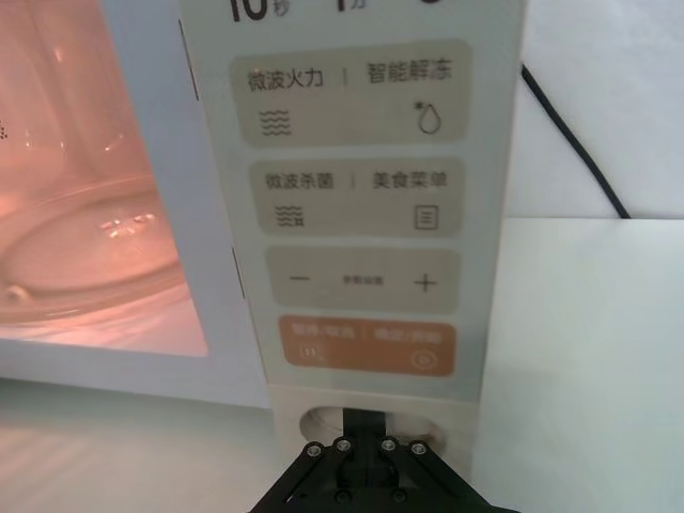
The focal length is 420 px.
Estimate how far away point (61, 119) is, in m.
0.446
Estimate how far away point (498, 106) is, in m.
0.097
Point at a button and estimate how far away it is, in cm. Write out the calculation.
Location: (331, 278)
Opposite edges: (271, 278), (458, 282)
Apparent size = √((458 − 271)² + (282 − 278)²) = 187 px
Physical size ≈ 5.8 cm
Distance from the camera = focal length × physical size / apparent size = 420 × 5.8 / 187 = 13.0 cm
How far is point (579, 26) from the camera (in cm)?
32.3
